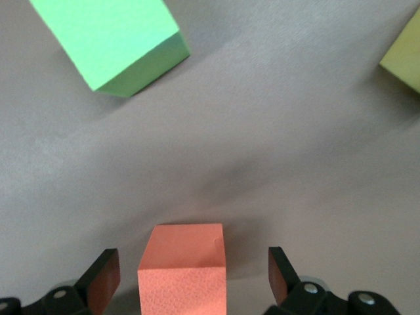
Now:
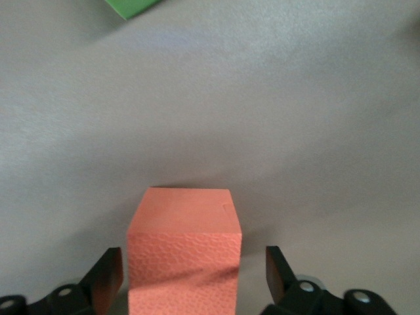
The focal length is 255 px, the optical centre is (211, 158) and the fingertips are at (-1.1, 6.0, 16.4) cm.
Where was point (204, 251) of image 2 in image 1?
[197, 281]
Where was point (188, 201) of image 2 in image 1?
[186, 237]
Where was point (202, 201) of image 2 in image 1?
[198, 236]
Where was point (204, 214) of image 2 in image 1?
[198, 250]
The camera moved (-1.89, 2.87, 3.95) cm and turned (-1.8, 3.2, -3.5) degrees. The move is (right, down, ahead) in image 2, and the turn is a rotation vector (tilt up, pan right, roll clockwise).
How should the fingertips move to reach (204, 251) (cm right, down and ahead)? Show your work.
Match in image 1: (197, 281)
Lens distortion: small
Corrected for the turn = (197, 281) rotated by (1.8, -3.2, 3.5) degrees = (176, 270)
Parallax in x = 176 - 204 = -28 px
Pixels from centre = 176 - 211 = -35 px
Depth = (focal length · move right - pixels from centre · move ahead) / parallax = (255 · (-1.89) - (-35) · 3.95) / (-28) = (-481.95 - (-138.25)) / (-28) = -343.7 / (-28) = 12.3 cm
Right of the camera = (x - centre x) · depth / focal length = (204 - 211) · 12.3 / 255 = -0.3 cm
Down from the camera = (y - centre y) · depth / focal length = (251 - 158) · 12.3 / 255 = 4.5 cm
Offset = (right, down, depth) - fingertips = (-0.3, 4.5, 12.3) - (-1.1, 6.0, 16.4) = (0.8, -1.5, -4.1) cm
Is that point where the fingertips would close? no
